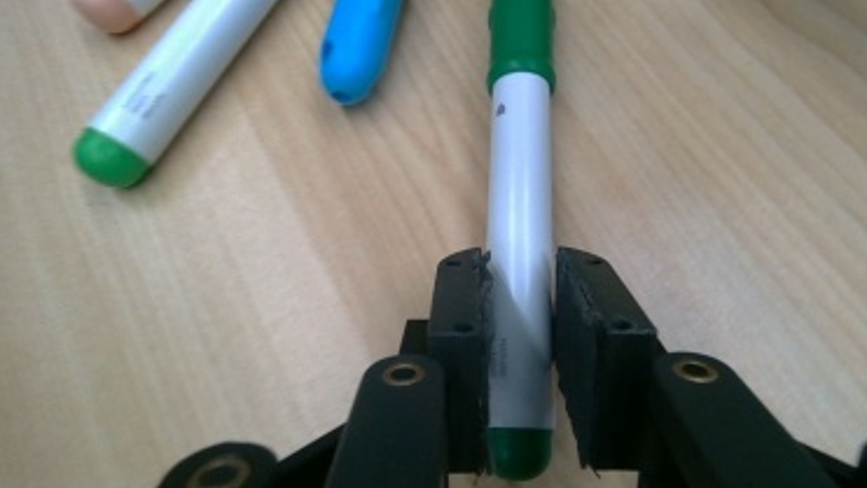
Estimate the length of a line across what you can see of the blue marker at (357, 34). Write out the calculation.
Actual size ≈ 1.6 cm
Opposite edges: (328, 27), (392, 44)
Size in the image = √((392 - 328)² + (44 - 27)²) = 66 px
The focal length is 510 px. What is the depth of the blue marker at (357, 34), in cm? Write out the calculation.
Depth = focal length · actual size / size in the image = 510 · 1.6 / 66 = 12.4 cm
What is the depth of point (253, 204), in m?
0.13
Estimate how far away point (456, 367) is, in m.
0.07
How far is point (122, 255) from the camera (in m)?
0.12
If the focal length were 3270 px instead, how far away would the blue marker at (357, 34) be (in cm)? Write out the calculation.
Depth = focal length · actual size / size in the image = 3270 · 1.6 / 66 = 79.3 cm
